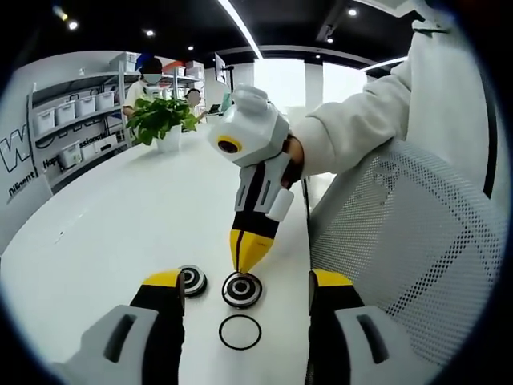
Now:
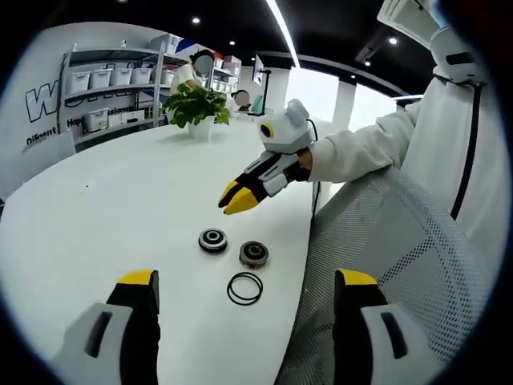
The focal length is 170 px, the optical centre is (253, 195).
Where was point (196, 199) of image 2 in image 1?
[167, 226]
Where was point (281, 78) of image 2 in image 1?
[246, 72]
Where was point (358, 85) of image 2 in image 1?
[325, 64]
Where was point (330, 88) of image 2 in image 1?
[297, 72]
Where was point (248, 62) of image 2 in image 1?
[210, 64]
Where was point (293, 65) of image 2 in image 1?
[256, 57]
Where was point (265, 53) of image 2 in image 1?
[225, 51]
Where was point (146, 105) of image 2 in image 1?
[116, 129]
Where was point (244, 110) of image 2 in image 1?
[214, 111]
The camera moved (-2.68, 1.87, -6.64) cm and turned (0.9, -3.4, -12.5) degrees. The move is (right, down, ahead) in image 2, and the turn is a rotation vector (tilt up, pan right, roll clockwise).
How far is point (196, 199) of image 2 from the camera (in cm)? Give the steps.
Match in image 1: (167, 226)
Lens distortion: too large to triangulate
Depth ≈ 35.9 cm
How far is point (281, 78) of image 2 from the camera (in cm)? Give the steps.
Match in image 1: (246, 72)
Lens distortion: too large to triangulate
Depth ≈ 479.8 cm
